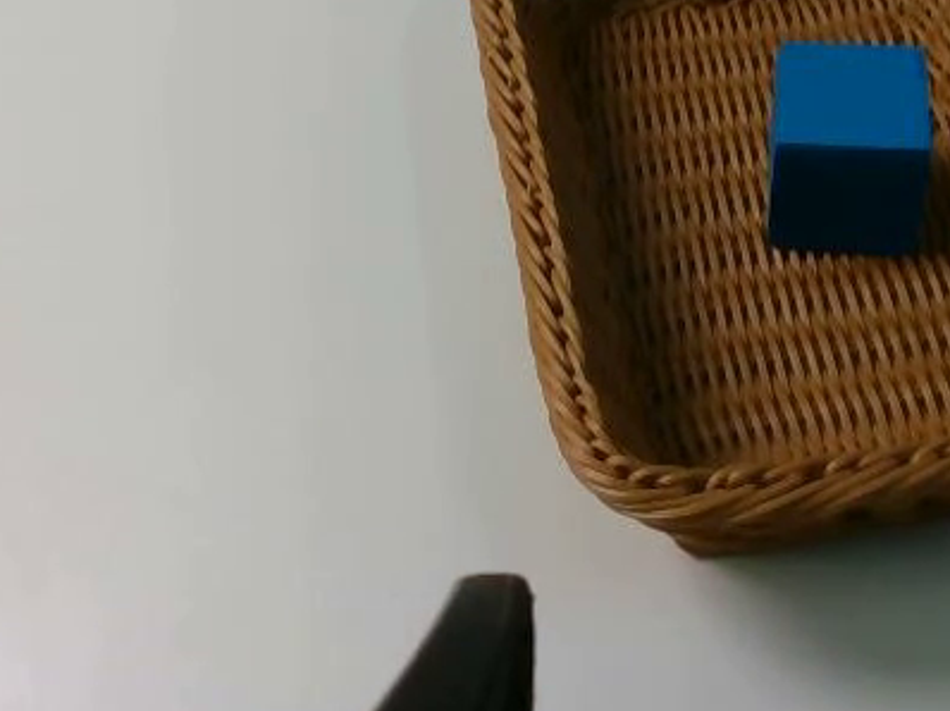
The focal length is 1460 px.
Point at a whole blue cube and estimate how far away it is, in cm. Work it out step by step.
Location: (850, 130)
Edge pixels: (846, 251), (853, 46)
Apparent size = sqrt((853 - 846)**2 + (251 - 46)**2) = 205 px
Actual size ~ 6.9 cm
Distance from the camera = focal length * actual size / apparent size = 1460 * 6.9 / 205 = 49.1 cm
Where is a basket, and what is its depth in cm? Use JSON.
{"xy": [750, 394], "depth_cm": 47.0}
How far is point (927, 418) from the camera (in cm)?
46.1
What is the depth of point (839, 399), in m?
0.468
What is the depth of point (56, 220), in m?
0.543
